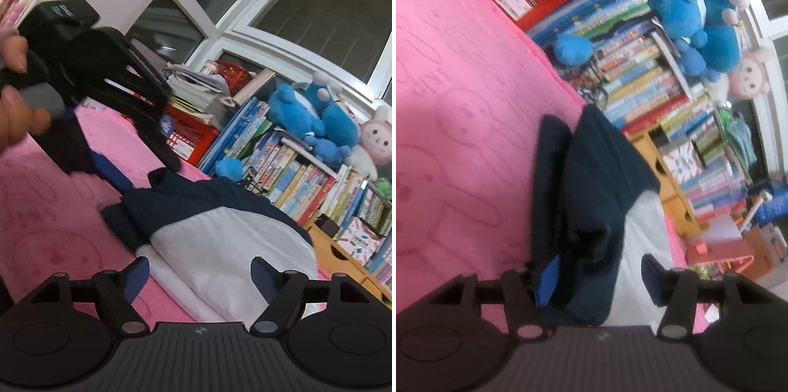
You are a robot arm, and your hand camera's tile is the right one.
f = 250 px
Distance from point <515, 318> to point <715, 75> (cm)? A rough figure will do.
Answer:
Just about 65 cm.
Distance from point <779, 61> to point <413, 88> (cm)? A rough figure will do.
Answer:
Just about 112 cm.
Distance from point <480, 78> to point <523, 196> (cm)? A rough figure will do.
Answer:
Just about 14 cm.
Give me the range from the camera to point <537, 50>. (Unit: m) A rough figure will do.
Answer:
The camera is 0.41 m from point <537, 50>.
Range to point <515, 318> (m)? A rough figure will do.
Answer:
I'd say 0.07 m.
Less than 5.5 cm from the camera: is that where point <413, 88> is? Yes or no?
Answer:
No.
